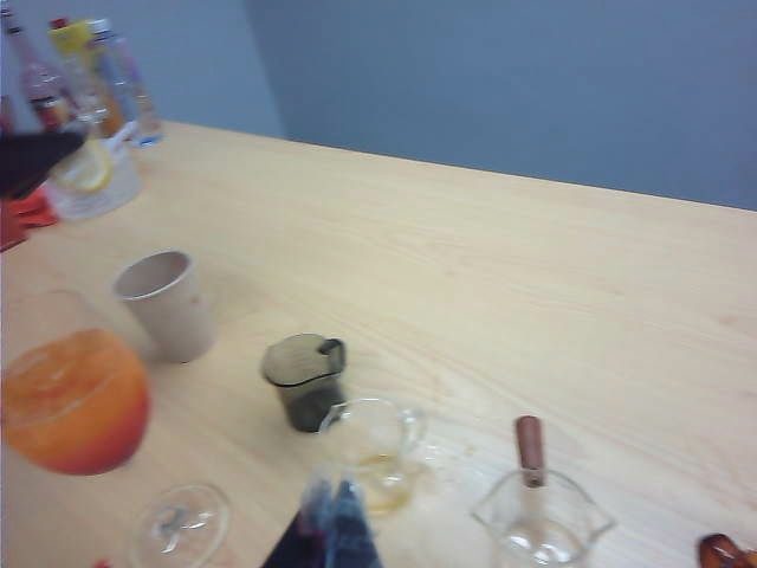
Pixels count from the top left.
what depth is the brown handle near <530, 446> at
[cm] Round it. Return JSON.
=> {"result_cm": 35}
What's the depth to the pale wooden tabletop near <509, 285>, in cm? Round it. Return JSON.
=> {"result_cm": 55}
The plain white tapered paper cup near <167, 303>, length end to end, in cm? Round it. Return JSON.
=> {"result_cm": 11}
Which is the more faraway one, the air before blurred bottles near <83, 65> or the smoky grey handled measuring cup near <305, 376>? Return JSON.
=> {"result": "air before blurred bottles"}
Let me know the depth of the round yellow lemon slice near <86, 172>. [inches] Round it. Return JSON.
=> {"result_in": 18}
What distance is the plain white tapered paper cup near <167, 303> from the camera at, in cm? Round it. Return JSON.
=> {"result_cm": 49}
